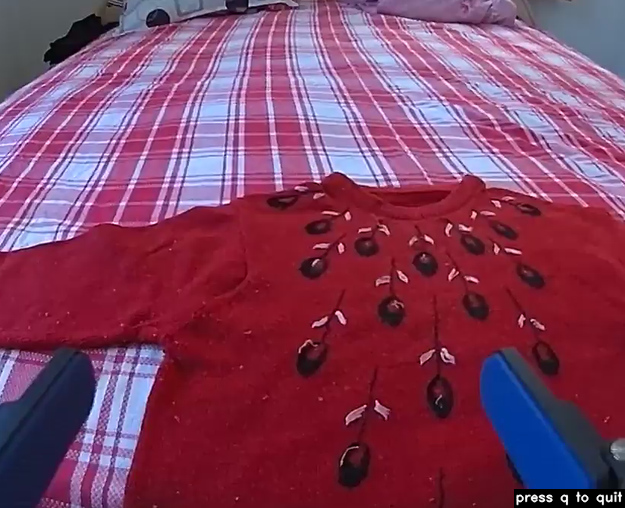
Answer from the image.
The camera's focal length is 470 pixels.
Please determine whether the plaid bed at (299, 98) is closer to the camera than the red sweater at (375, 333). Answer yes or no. no
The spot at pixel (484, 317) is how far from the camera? 12.2 inches.
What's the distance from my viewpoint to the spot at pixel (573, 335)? Approximately 11.0 inches.
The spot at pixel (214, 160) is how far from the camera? I'd estimate 20.6 inches.
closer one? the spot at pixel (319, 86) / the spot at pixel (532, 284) The spot at pixel (532, 284) is closest.
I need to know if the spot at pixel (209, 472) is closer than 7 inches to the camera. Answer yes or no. no
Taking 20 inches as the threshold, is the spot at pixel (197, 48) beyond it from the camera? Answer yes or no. yes
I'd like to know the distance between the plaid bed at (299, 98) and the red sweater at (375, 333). Best guess: 18.9 inches.
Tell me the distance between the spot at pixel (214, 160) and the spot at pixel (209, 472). Close to 14.8 inches.
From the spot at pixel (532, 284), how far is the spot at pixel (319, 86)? Estimated: 20.8 inches.
